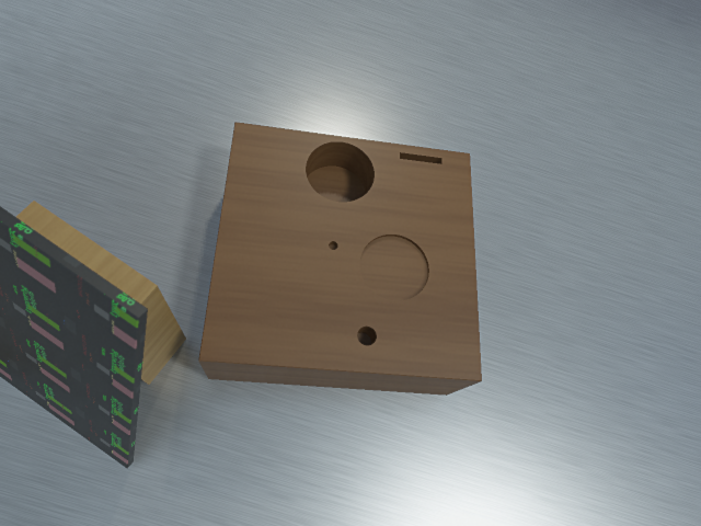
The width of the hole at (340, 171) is 5 centimetres.
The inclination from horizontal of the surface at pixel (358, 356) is 0°.
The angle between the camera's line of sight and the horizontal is 66°.
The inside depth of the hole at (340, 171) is 3 centimetres.
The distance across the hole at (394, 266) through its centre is 5 centimetres.
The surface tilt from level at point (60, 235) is 0°.
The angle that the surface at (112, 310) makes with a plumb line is 20°.
